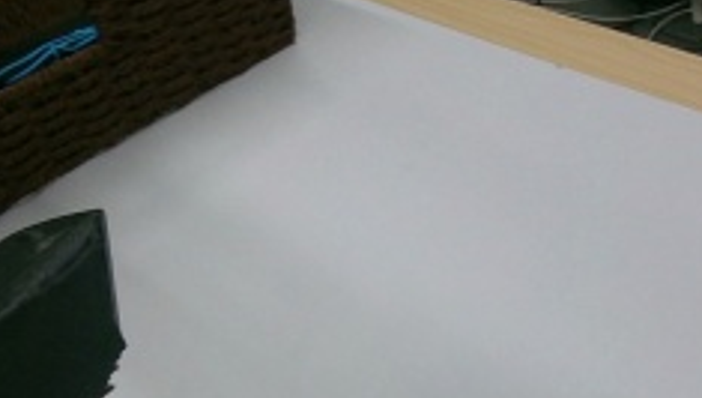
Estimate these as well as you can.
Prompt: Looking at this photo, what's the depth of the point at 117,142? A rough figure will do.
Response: around 42 centimeters

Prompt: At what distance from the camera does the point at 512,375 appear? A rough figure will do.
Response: around 28 centimeters

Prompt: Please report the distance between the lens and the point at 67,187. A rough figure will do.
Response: around 40 centimeters

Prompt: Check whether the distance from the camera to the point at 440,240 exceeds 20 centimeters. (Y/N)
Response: Y

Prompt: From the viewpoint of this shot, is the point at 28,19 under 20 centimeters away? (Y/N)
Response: N

